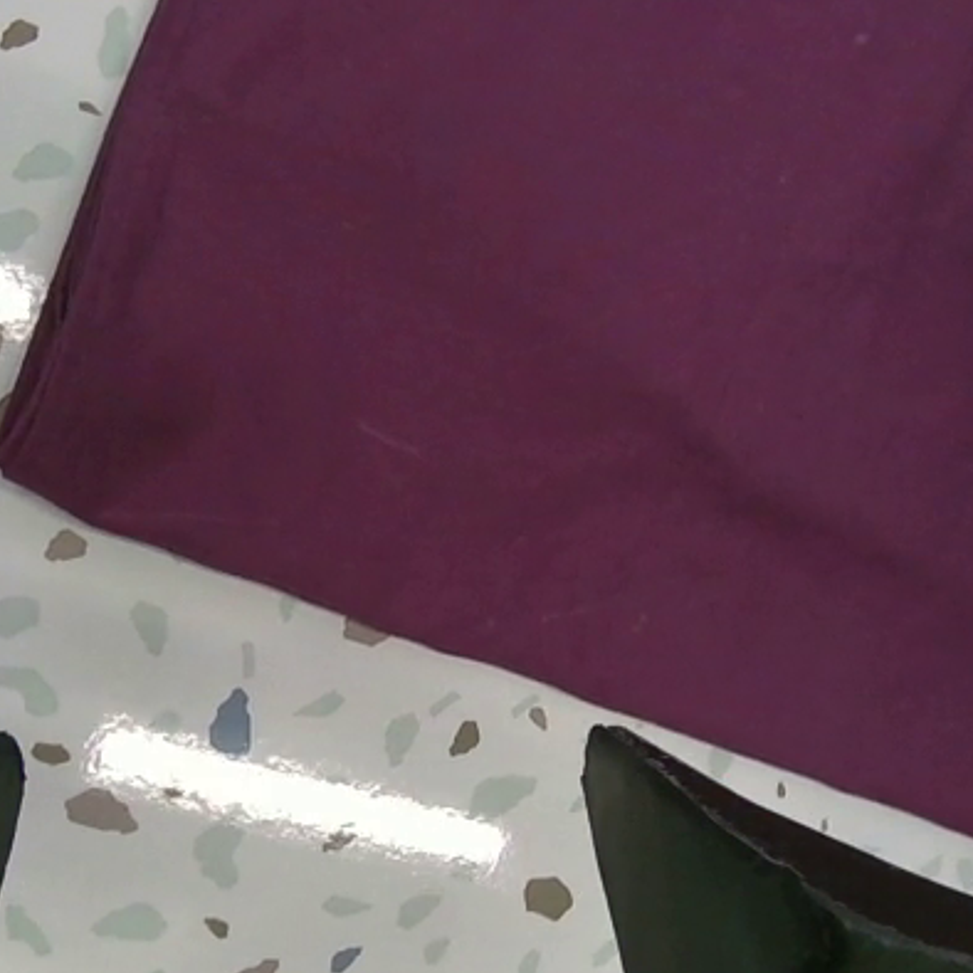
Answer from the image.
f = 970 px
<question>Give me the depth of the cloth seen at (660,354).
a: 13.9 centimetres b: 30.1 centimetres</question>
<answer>b</answer>
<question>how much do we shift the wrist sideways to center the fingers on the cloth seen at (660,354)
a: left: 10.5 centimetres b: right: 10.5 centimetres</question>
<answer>b</answer>
